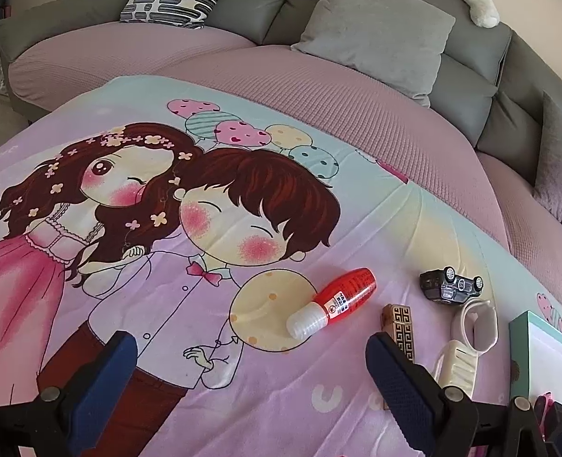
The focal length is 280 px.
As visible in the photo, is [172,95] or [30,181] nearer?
[30,181]

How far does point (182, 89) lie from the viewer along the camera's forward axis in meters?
0.37

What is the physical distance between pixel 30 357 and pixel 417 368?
0.21 m

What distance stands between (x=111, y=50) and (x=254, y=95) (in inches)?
18.30

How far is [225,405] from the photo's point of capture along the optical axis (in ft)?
0.46

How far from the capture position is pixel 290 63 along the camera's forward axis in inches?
22.76

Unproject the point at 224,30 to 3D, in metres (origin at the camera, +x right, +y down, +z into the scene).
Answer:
(-0.175, -0.707, 0.815)

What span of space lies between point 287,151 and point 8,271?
29.6cm

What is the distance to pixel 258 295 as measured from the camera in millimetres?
195

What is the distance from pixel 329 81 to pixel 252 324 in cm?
53.9

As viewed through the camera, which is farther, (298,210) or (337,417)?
(298,210)

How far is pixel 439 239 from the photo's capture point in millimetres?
290

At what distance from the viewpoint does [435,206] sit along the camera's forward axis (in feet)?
1.11

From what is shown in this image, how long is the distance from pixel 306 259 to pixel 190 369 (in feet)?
0.39

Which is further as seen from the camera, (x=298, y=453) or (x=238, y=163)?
(x=238, y=163)

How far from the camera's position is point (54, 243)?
0.556 ft

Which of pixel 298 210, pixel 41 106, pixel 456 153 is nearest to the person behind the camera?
pixel 298 210

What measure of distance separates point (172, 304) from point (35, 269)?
0.375 ft

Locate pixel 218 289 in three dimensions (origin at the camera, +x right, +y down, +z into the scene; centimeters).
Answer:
(-4.3, 4.2, 19.0)

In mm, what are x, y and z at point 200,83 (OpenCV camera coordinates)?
(-130, -251, 425)

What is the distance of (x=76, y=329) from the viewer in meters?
0.14

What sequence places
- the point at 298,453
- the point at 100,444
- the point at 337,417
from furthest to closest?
the point at 337,417, the point at 298,453, the point at 100,444

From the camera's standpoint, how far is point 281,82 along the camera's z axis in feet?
1.58
